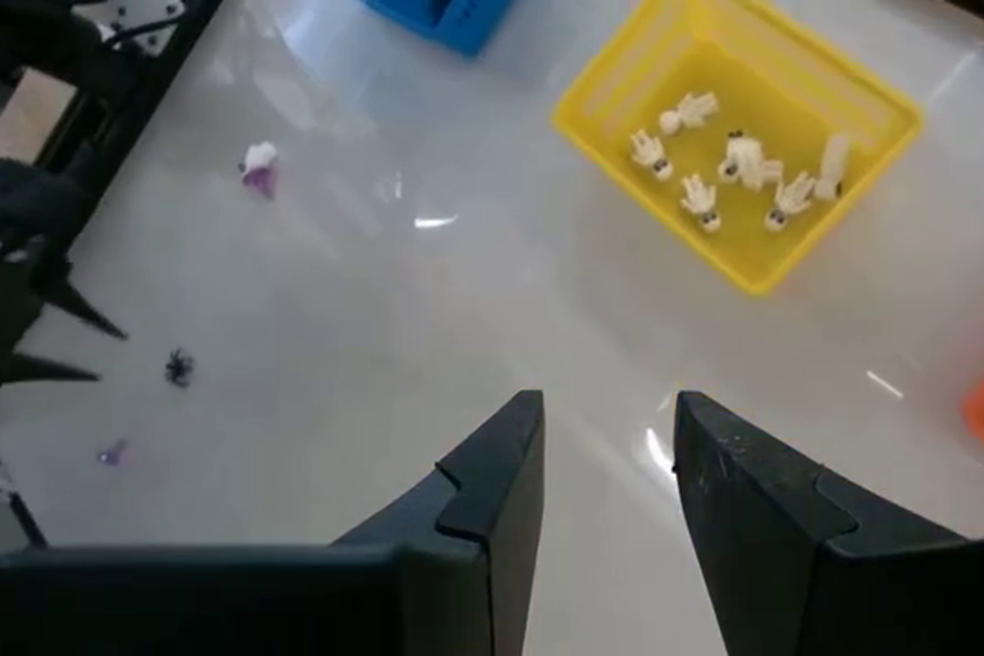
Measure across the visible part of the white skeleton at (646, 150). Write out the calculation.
Actual size ≈ 3.3 cm
Endpoints: (630, 138), (673, 170)
Apparent size = √((673 - 630)² + (170 - 138)²) = 54 px
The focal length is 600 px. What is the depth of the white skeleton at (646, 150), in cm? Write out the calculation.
Depth = focal length · actual size / apparent size = 600 · 3.3 / 54 = 36.7 cm
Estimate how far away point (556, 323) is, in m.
0.374
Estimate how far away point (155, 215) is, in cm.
50.7
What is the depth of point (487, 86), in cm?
40.6
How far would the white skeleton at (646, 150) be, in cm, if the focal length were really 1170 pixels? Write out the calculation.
Depth = focal length · actual size / apparent size = 1170 · 3.3 / 54 = 71.5 cm
